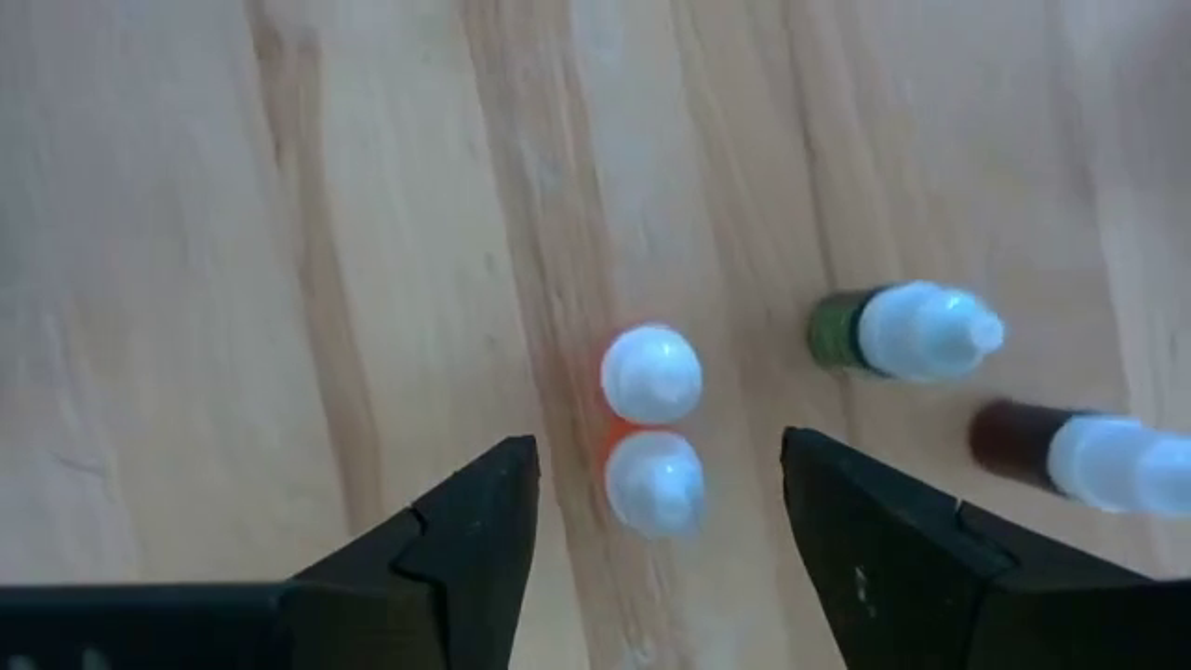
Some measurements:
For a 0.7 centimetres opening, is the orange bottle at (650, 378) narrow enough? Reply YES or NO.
NO
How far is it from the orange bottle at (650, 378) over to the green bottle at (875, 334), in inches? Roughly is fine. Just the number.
2
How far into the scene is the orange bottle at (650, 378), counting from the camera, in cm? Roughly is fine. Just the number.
10
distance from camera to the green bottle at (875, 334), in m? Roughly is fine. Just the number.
0.11
